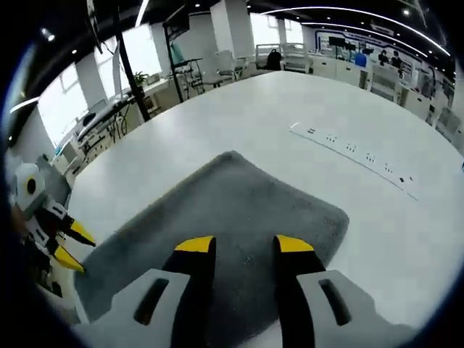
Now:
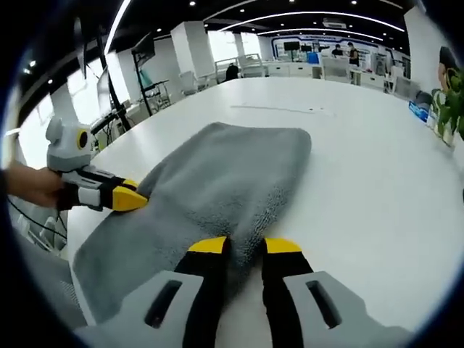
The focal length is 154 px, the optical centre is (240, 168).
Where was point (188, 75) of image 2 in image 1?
[225, 54]
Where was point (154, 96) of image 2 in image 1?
[185, 72]
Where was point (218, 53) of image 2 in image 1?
[259, 36]
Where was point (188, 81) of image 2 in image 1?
[226, 61]
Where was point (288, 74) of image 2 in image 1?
[334, 73]
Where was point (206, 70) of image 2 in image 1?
[246, 52]
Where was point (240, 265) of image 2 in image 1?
moved
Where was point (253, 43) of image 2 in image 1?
[296, 31]
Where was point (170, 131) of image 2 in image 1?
[190, 163]
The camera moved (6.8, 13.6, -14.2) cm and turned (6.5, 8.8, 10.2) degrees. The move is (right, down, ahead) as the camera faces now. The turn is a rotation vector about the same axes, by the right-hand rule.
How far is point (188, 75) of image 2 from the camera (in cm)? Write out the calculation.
In image 1: (225, 54)
Lens distortion: too large to triangulate
Estimated depth ≈ 285.0 cm
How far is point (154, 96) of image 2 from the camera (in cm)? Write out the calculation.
In image 1: (185, 72)
Lens distortion: too large to triangulate
Estimated depth ≈ 184.5 cm
